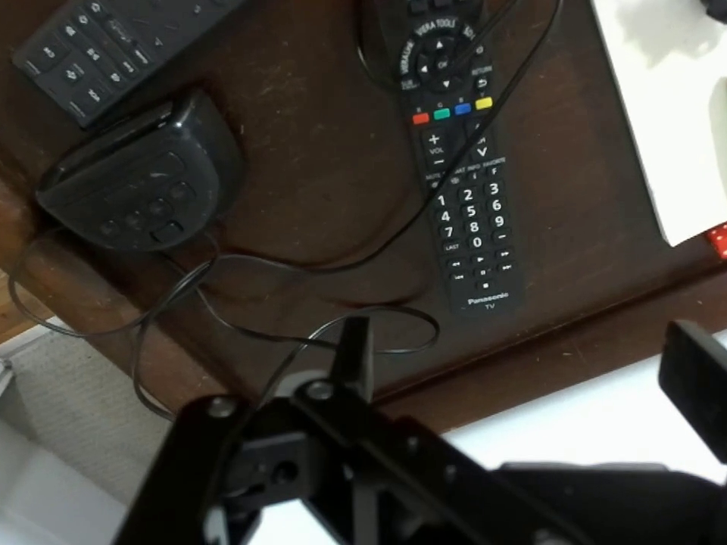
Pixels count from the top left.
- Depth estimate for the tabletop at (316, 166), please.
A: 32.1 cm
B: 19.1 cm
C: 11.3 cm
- A
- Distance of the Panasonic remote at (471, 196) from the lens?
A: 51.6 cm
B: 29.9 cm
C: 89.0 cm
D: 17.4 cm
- B
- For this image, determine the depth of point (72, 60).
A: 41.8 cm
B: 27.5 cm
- B
